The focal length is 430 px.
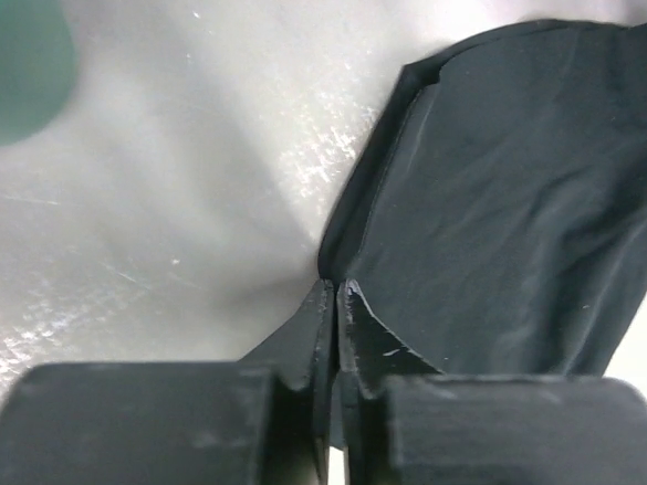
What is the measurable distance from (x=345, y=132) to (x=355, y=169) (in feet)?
0.043

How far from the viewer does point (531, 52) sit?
16.4 centimetres

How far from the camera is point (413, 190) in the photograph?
15.5 centimetres

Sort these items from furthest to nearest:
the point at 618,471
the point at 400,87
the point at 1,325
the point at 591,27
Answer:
the point at 591,27
the point at 400,87
the point at 1,325
the point at 618,471

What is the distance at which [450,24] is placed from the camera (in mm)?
153

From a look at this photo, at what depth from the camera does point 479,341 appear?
17.5 centimetres

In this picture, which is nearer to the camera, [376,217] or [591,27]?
[376,217]

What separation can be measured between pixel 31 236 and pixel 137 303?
0.113 ft

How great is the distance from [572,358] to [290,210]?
0.142m

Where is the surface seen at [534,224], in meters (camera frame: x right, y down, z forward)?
(0.087, -0.007, 0.174)

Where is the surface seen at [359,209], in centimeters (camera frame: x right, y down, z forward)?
(1.3, -1.2, 14.9)

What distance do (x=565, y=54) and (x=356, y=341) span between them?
0.503ft

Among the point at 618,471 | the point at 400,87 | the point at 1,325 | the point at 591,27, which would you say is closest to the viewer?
the point at 618,471

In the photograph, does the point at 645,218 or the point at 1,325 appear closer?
the point at 1,325

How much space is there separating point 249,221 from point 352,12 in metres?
0.078

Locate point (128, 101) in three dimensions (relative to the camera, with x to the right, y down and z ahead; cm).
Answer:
(-5.7, -4.1, 12.5)

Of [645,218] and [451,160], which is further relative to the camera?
[645,218]

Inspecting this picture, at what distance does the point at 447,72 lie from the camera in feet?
0.504

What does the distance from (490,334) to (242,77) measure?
13.6 cm

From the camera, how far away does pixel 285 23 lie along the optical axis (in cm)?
13.6

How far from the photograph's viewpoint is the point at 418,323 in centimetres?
16.5

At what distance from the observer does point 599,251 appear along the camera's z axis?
18.3 centimetres

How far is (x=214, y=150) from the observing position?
0.135 m
